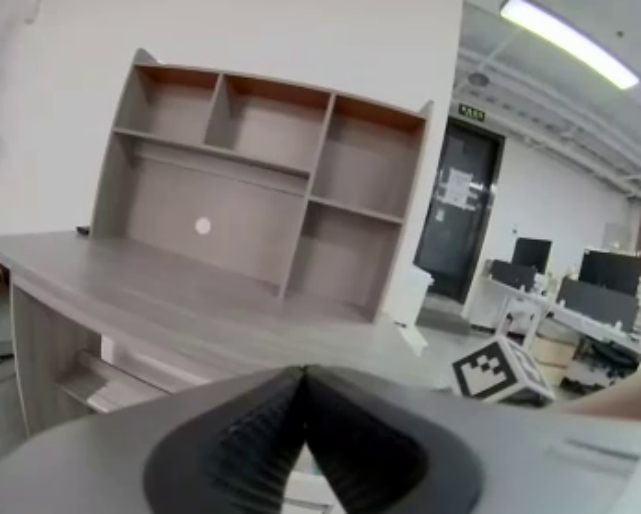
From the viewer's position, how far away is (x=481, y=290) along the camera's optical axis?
359.2cm

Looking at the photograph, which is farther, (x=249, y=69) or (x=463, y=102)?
(x=463, y=102)

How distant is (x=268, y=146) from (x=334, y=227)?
31.3cm

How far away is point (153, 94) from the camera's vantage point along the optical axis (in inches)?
28.68

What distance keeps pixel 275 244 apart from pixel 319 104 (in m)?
0.427

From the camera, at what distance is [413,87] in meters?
0.755

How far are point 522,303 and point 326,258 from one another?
12.408 ft

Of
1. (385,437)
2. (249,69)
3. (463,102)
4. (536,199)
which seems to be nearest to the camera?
(385,437)

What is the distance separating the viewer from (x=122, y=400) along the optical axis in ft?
2.165

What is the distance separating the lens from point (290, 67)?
74.2cm

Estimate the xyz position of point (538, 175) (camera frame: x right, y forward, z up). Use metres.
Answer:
(3.136, 3.354, 1.092)

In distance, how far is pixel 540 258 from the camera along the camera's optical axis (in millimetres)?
2557

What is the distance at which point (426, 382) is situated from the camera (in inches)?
18.44

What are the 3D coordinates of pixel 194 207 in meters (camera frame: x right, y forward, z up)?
(-0.388, 0.791, 0.151)

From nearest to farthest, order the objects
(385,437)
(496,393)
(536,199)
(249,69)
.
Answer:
1. (385,437)
2. (496,393)
3. (249,69)
4. (536,199)

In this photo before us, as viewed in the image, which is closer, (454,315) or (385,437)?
(385,437)

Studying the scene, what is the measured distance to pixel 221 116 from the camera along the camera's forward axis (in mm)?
689

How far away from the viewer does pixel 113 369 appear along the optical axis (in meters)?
0.708

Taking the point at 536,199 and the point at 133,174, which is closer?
the point at 133,174

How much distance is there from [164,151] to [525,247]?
3.529 metres

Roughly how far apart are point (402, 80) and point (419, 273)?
2.777 ft

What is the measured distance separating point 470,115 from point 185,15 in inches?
111.64

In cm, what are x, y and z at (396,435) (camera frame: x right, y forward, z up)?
(2.1, 6.9, -4.9)
